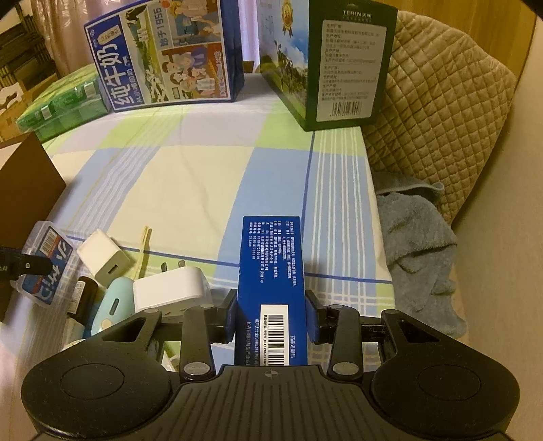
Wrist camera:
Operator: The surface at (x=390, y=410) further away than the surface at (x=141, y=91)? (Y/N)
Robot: N.
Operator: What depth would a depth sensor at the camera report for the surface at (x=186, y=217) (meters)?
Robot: 0.266
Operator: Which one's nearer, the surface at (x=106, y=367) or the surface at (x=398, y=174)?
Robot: surface at (x=106, y=367)
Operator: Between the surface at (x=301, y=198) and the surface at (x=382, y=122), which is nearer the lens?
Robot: surface at (x=301, y=198)
